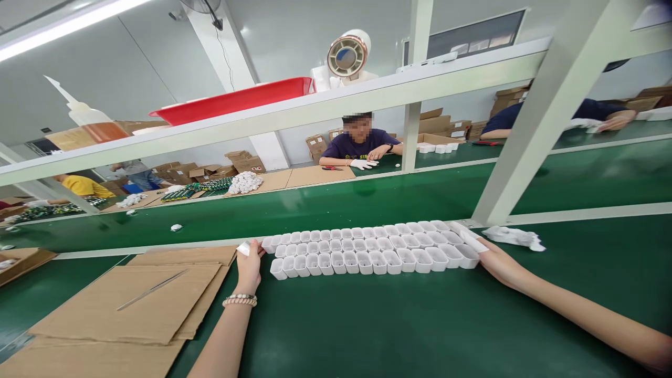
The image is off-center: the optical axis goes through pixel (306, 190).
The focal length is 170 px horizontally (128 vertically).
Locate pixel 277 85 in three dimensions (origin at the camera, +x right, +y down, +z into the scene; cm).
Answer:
(-5.4, -25.9, 31.1)

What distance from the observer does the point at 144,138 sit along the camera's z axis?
0.367 m

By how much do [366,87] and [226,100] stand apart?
257 millimetres

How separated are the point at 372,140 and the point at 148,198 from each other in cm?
178.6

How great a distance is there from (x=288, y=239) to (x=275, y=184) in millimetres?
600

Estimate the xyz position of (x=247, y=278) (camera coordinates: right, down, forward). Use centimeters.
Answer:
(-12.7, 25.1, 35.4)

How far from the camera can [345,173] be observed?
958mm

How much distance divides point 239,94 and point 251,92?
0.87 inches

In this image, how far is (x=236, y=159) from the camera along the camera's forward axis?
12.301ft

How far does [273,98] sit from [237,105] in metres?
0.070

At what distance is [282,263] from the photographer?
1.281ft

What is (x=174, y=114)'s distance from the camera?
0.333 meters

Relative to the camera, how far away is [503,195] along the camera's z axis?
35.6cm

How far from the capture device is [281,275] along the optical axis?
38.0cm

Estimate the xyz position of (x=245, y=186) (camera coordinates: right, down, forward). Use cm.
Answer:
(-35.9, -3.0, 98.0)

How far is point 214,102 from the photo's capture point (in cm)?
31.7

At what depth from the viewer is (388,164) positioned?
37.40 inches

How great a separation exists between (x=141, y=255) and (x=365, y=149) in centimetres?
135.1
